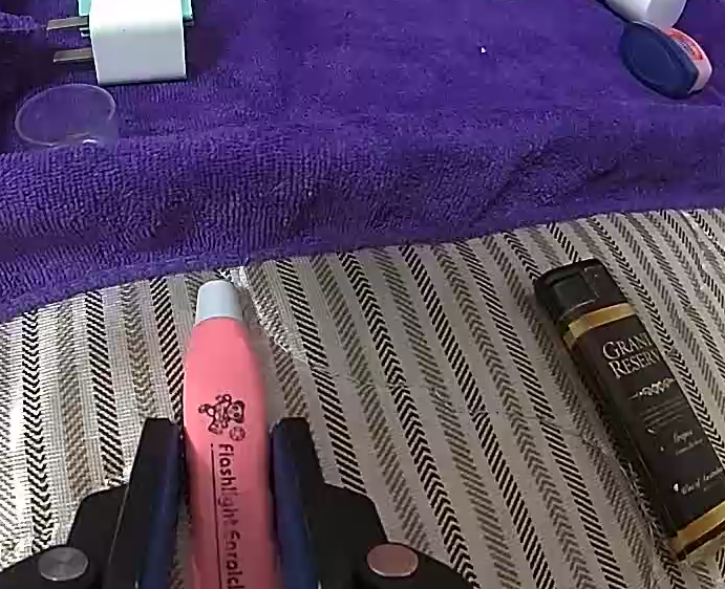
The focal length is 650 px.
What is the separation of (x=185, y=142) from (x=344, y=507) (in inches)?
3.03

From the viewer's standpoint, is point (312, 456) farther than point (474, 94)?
No

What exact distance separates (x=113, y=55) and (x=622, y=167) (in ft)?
0.497

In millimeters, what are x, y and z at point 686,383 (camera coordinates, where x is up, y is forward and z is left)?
(-23, 155, -87)

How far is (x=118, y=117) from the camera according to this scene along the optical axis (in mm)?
172

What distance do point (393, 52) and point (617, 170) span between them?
3.59 inches

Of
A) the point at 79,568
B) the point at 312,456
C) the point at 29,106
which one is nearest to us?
the point at 79,568

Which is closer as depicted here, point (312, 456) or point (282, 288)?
point (312, 456)

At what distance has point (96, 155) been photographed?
118mm

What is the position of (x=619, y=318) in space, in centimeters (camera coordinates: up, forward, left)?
(-0.6, 15.1, -6.4)

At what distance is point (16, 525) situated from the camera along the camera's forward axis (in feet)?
0.349

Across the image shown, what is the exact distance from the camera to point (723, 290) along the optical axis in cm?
17.9

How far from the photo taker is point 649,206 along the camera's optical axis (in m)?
0.192

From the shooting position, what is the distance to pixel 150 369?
0.133 metres

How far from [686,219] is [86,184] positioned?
0.602 ft

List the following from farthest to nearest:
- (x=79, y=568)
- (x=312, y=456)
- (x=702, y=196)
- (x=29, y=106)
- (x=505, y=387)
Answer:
(x=702, y=196) → (x=29, y=106) → (x=505, y=387) → (x=312, y=456) → (x=79, y=568)

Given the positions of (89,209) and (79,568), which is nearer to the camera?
(79,568)

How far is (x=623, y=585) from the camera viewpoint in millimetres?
120

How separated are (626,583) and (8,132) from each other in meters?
0.195

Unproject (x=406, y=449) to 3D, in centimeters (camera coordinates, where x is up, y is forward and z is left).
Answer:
(-3.2, 13.2, -1.0)

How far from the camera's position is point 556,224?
0.181 metres

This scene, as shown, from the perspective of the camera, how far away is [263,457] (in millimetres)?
115

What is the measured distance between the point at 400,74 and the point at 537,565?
0.156 m
